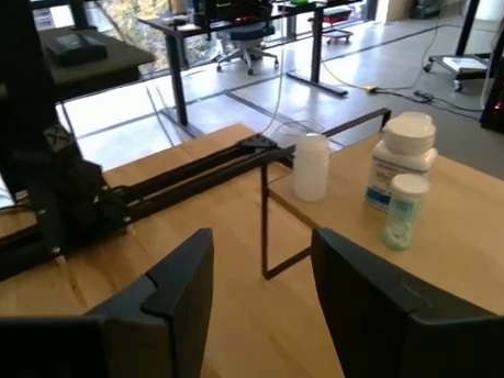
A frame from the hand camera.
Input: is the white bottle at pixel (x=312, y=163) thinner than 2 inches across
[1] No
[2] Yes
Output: [2]
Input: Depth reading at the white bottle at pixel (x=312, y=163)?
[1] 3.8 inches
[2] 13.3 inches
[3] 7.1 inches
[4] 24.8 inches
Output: [2]
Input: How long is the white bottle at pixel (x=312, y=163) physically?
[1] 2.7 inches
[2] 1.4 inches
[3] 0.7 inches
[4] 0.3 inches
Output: [1]
